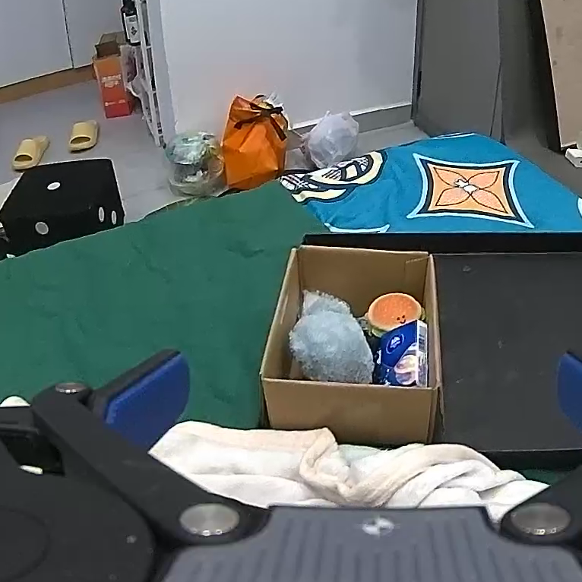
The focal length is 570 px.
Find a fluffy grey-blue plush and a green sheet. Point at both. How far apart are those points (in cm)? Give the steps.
Fluffy grey-blue plush: pixel (330, 346), depth ~ 51.0 cm
Green sheet: pixel (42, 305), depth ~ 66.2 cm
Gap across the image ~ 40.8 cm
Depth gap = 66.2 - 51.0 = 15.2 cm
Distance = sqrt(gap across the image**2 + depth gap**2) = sqrt(40.8**2 + 15.2**2) = 43.5 cm
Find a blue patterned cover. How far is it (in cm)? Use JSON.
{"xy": [460, 183], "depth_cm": 92.3}
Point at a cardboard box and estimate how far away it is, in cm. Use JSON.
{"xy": [351, 407], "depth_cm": 45.9}
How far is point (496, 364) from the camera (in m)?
0.602
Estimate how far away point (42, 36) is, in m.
2.331
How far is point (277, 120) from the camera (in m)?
1.674
